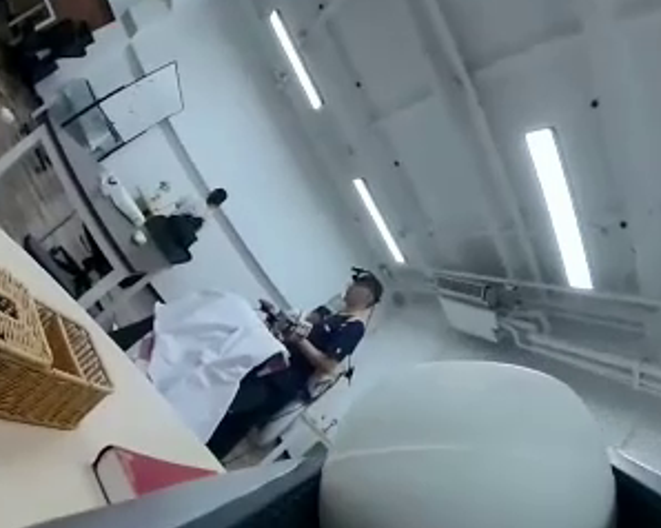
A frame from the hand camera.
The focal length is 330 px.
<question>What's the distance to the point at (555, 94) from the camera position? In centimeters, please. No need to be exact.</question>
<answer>about 216 cm</answer>
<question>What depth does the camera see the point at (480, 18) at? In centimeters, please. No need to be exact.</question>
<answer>about 238 cm</answer>
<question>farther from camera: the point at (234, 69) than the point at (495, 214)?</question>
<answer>yes</answer>
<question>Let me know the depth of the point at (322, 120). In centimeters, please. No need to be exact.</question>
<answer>about 490 cm</answer>
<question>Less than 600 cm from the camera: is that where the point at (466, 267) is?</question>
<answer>yes</answer>
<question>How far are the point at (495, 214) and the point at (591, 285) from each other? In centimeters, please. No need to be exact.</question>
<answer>about 137 cm</answer>
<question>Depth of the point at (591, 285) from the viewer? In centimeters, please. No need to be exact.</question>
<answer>about 187 cm</answer>
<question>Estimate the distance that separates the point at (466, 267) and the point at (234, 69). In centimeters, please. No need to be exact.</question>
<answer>about 436 cm</answer>
